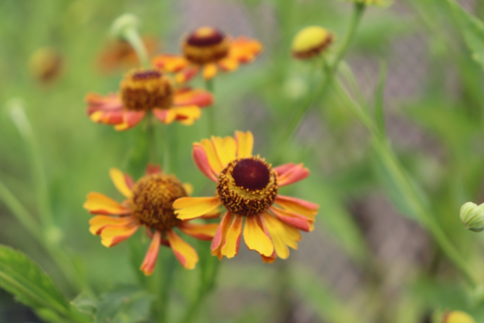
- How wide is the flower in sharp focus near [249, 199] from the gripper's point of view in m?
- 0.047m
- Teleop here, how wide is the yellow stamen ring near [247, 186] so I can set the jaws in m?
- 0.020m
- what depth is the yellow stamen ring near [247, 186] at
[m]
- 0.237m
- Between the drooping petal near [104, 204] and the yellow petal near [194, 206], what's the distance in m?
- 0.035m
- Give the depth of the yellow petal near [194, 206] relative to the camera. [m]
- 0.236m
